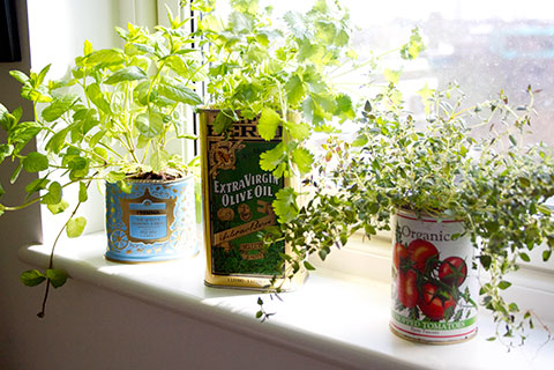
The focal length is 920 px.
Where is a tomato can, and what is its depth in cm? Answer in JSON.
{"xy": [432, 280], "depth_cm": 75.8}
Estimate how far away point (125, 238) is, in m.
0.955
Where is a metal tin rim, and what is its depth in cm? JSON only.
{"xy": [157, 182], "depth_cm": 93.0}
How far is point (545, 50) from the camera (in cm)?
81.9
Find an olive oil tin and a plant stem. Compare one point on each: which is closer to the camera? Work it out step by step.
Olive oil tin: at (239, 207), depth: about 86.3 cm
Plant stem: at (52, 256), depth: about 99.0 cm
Compare the depths: 86.3 < 99.0
Closer: olive oil tin
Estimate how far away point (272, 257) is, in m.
0.866
